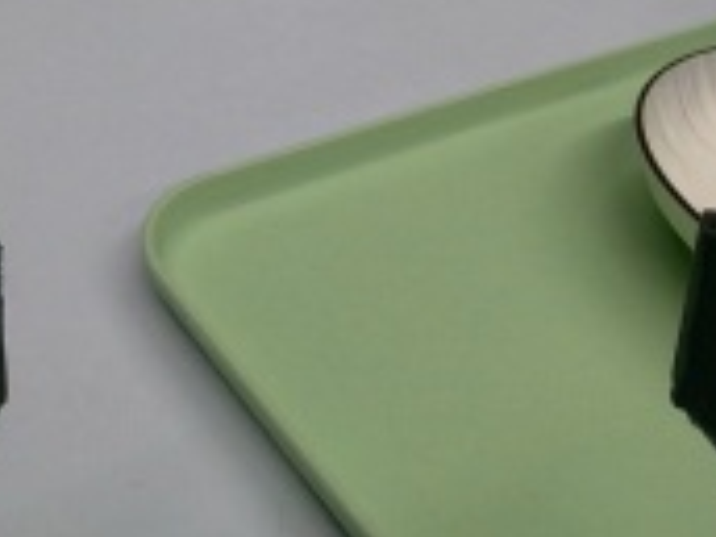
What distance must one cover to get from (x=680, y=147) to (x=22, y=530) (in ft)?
0.78

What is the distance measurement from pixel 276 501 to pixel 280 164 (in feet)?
0.39

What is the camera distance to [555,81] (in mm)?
356

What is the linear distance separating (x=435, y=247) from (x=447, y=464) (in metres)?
0.08

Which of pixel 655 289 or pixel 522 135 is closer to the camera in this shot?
pixel 655 289

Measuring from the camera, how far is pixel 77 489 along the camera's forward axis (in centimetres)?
20.5

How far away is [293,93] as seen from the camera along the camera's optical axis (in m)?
0.35

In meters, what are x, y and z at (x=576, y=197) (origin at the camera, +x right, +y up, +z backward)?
(0.072, 0.024, -0.312)

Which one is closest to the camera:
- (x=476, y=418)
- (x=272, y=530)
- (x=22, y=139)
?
(x=272, y=530)

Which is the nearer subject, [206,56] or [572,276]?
[572,276]

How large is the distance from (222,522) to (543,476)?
0.08 m

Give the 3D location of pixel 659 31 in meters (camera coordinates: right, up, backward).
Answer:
(0.140, 0.112, -0.433)

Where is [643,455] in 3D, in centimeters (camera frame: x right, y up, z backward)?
(6.8, -4.5, -23.2)

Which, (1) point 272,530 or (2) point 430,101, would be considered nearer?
(1) point 272,530

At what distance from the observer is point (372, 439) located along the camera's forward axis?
0.736 feet

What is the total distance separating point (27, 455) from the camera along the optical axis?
209 mm

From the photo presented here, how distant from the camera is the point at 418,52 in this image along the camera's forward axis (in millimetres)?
391

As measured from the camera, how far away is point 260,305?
25.3cm

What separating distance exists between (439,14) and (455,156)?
0.426 feet

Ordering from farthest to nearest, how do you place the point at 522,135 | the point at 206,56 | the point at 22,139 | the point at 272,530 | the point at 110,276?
the point at 206,56, the point at 522,135, the point at 22,139, the point at 110,276, the point at 272,530

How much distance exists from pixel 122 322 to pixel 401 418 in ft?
0.26

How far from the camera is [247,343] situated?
0.794 feet

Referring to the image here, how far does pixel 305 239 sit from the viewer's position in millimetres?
277
